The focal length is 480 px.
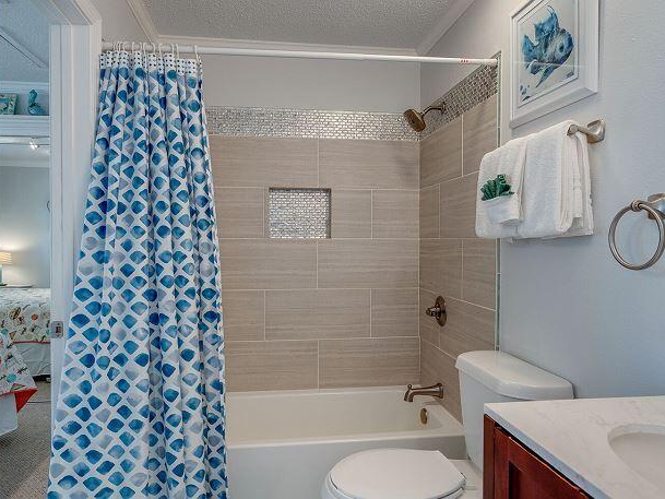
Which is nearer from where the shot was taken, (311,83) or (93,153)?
(93,153)

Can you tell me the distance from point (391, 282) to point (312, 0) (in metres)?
1.60

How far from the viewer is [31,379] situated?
117 inches

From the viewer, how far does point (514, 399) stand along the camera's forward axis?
151 centimetres

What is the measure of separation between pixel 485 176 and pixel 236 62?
1.72 metres

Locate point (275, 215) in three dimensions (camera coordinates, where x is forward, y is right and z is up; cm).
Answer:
(285, -34, 20)

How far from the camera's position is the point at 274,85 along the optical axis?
9.30 feet

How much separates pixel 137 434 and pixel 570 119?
1.75m

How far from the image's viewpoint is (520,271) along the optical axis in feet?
6.05

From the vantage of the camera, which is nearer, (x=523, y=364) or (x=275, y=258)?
(x=523, y=364)

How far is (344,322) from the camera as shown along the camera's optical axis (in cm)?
289

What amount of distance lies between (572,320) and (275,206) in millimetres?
1786

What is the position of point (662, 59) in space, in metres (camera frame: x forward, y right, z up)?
(1.16, 0.80, 0.46)

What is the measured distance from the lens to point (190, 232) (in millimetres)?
1694

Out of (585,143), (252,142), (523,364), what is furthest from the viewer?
(252,142)

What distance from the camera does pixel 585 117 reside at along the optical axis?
57.2 inches

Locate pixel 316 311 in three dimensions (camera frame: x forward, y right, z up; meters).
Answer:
(2.86, -0.10, -0.37)

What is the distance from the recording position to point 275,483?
2077mm

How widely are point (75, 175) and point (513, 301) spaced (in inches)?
66.9

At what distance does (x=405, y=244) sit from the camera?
2.94 m

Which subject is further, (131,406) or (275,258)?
(275,258)

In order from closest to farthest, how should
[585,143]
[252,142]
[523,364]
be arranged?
[585,143], [523,364], [252,142]

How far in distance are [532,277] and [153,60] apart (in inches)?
63.0
